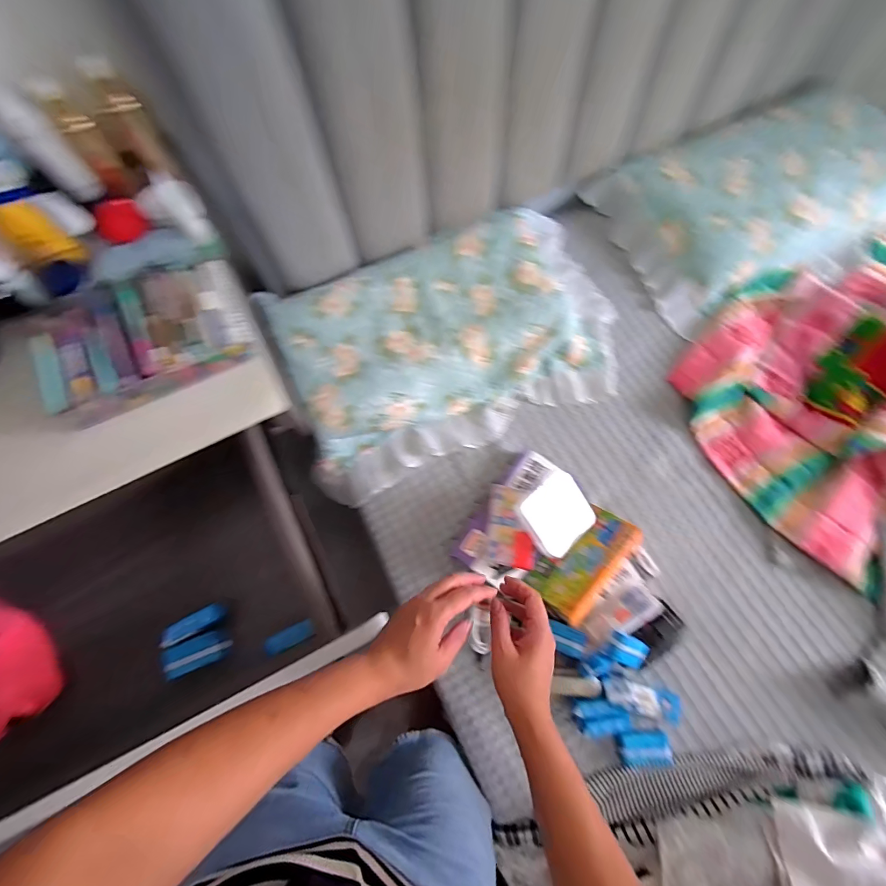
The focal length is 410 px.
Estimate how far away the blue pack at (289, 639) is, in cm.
54.6
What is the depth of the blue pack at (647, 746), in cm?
64.9
